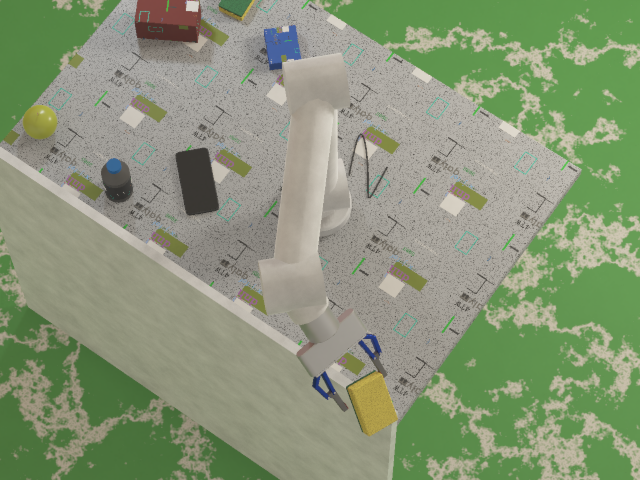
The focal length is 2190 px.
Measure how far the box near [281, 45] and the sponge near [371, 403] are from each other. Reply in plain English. About 0.91 m.
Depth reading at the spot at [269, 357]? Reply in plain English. The camera is 4.45 m from the spot at [269, 357].
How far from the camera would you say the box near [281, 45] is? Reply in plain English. Depth: 4.71 m.
